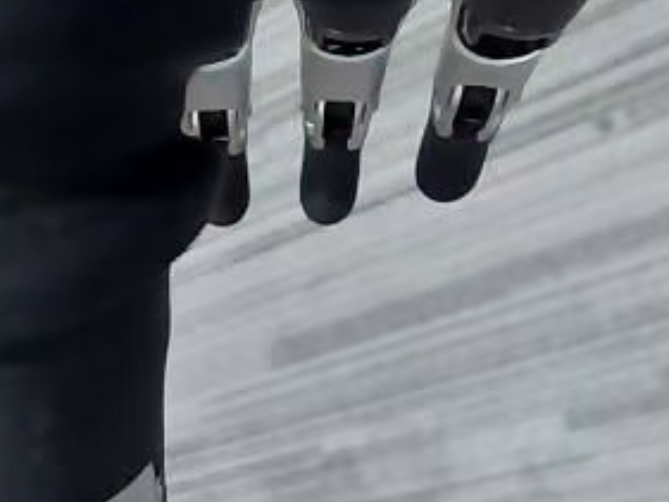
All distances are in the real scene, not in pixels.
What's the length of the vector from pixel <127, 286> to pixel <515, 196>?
0.540m

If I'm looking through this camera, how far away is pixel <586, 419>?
0.490m

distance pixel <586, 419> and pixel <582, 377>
0.030m

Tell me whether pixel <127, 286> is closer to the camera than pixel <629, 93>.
yep

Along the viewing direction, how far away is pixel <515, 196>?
0.578m

